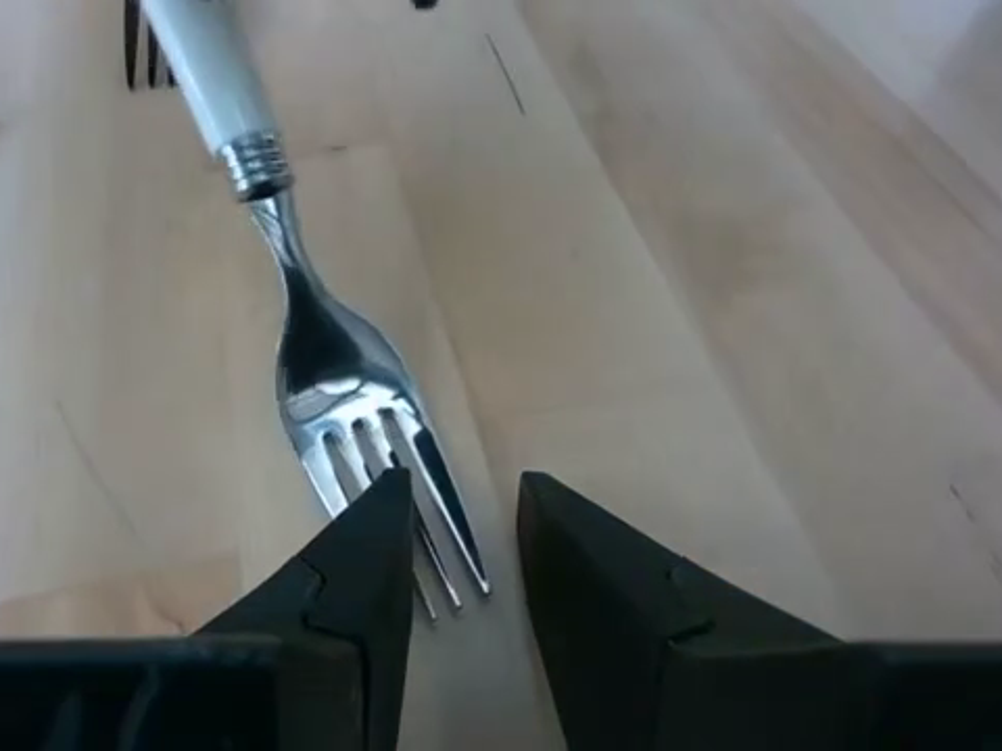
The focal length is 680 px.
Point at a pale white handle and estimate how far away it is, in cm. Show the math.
Location: (193, 42)
Opposite edges: (177, 79), (248, 48)
Apparent span = sqrt((248 - 177)^2 + (79 - 48)^2) = 77 px
True span: about 1.3 cm
Distance = focal length * true span / apparent span = 680 * 1.3 / 77 = 11.5 cm
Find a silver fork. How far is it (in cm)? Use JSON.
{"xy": [349, 403], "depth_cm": 11.6}
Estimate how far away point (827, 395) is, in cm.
11.9
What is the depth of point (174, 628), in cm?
10.3
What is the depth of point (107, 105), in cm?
16.9
